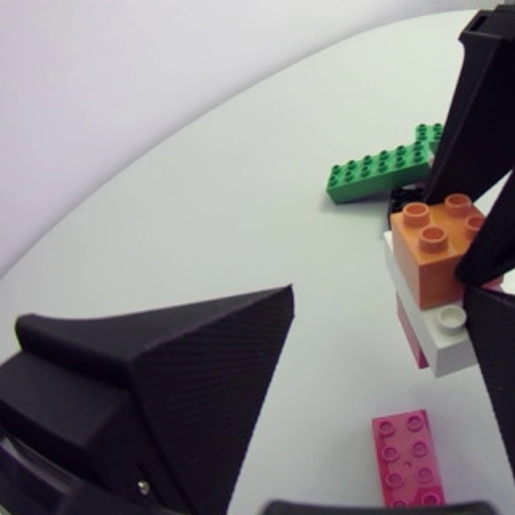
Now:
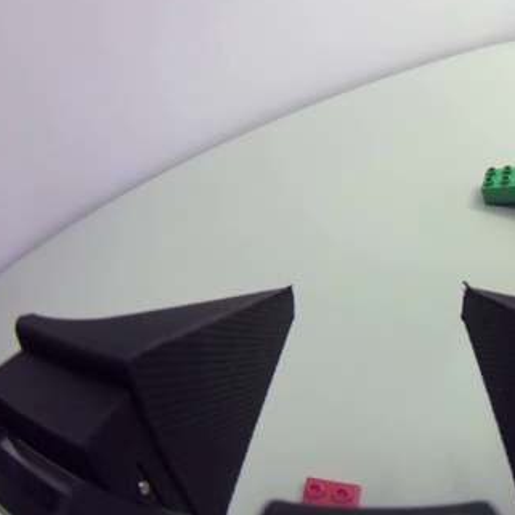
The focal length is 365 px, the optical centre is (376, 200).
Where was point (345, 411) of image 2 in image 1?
hidden
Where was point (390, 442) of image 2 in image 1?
[264, 463]
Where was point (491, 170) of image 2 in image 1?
[335, 169]
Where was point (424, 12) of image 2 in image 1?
[277, 14]
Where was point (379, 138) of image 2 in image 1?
[234, 154]
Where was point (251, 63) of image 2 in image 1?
[110, 102]
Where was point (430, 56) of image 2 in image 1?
[291, 58]
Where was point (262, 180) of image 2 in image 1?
[131, 219]
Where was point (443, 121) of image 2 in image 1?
[297, 123]
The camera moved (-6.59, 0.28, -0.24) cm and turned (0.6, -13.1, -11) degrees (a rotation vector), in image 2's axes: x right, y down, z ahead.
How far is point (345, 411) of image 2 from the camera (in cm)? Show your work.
Match in image 1: hidden, so can't triangulate
Estimated depth ≈ 20.7 cm
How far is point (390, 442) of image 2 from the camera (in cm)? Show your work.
Match in image 1: (264, 463)
Lens distortion: too large to triangulate
Estimated depth ≈ 18.7 cm
